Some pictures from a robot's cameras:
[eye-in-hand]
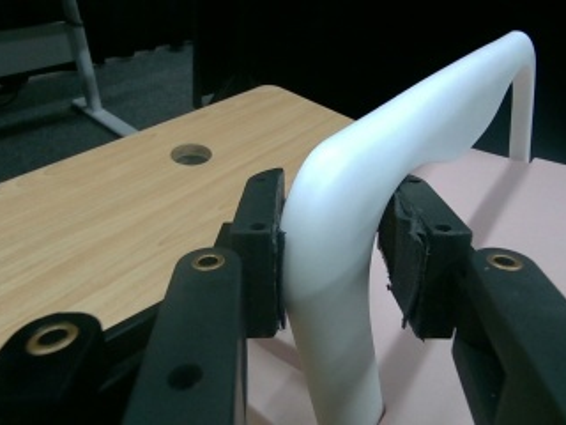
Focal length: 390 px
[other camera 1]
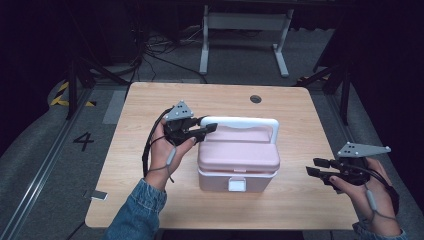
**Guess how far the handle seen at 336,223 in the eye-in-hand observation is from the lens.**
~8.7 centimeters

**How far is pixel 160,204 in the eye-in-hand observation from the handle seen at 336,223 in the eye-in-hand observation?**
~35.4 centimeters

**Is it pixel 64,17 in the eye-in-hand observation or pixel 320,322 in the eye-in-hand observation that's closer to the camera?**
pixel 320,322 in the eye-in-hand observation

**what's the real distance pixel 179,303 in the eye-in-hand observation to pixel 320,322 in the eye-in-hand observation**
~4.0 centimeters

